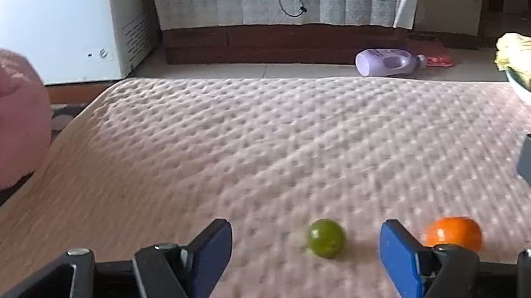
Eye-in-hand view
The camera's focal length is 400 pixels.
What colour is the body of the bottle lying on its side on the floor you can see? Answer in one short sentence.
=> The bottle's body is light purple.
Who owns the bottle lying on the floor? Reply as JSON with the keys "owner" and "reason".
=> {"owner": null, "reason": "I can't tell who owns the bottle from a photo."}
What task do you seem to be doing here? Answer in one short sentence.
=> I seem to be reaching for one of the small round fruit-like items on the quilted surface.
What is the distance between the camera and the green lime at column 325, row 237?
=> 0.264 meters
is the green lime at column 325, row 237 thinner than 0.01 meters across
=> no
